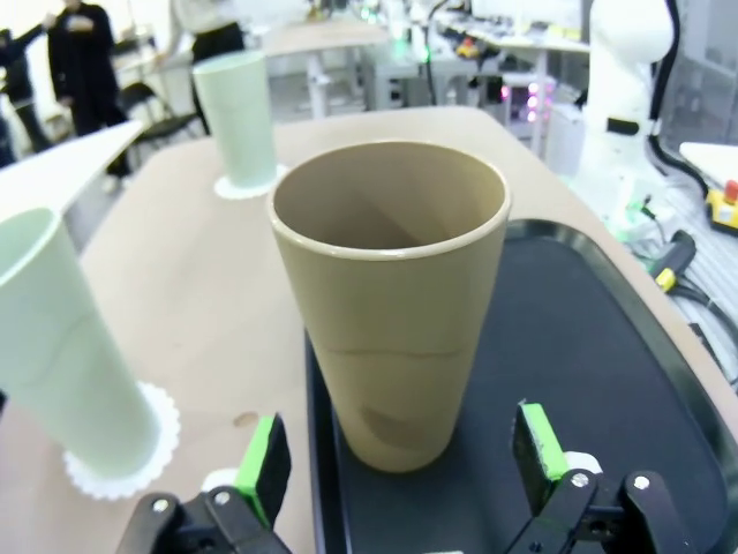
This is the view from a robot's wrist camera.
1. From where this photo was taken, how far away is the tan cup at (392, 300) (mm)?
123 millimetres
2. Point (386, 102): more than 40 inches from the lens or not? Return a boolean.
true
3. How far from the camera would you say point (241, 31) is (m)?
2.142 metres
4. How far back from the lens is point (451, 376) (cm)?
16.3 centimetres
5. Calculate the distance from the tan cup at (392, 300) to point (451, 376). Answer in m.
0.058 metres
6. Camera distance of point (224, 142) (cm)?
45.3 centimetres
